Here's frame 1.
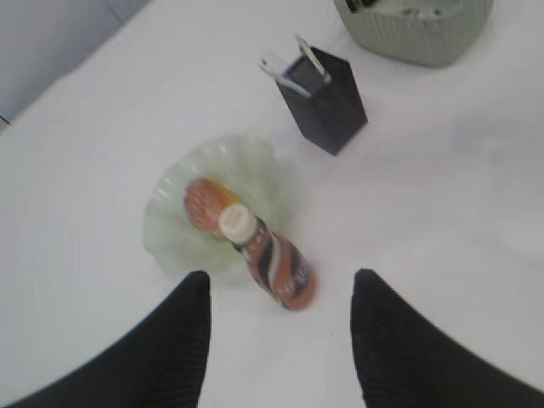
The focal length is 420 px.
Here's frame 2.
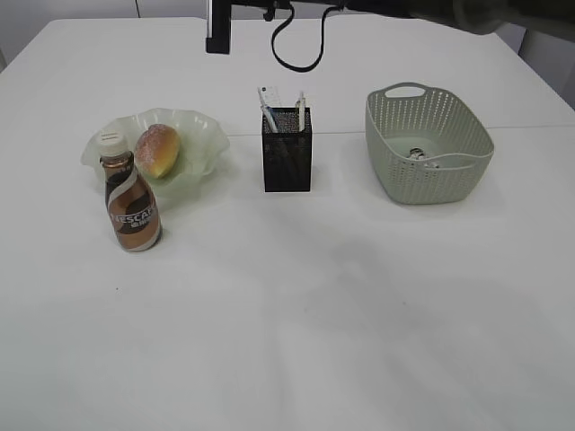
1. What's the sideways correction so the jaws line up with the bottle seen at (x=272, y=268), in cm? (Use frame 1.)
left: 0.4
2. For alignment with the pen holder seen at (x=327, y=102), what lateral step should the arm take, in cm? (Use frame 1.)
right: 6.3
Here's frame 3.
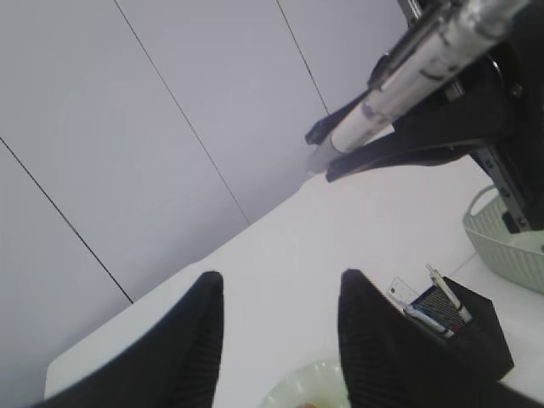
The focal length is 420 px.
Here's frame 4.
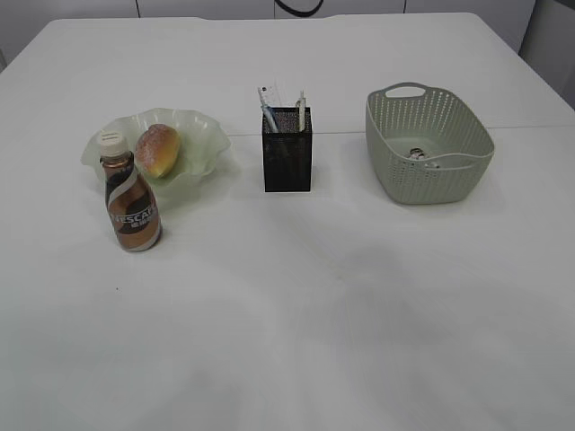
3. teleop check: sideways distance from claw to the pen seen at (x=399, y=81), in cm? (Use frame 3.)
right: 3.6
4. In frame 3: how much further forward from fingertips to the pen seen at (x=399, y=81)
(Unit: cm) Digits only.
3.0
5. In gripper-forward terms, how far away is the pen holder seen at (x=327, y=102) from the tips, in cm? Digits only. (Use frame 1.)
42.7
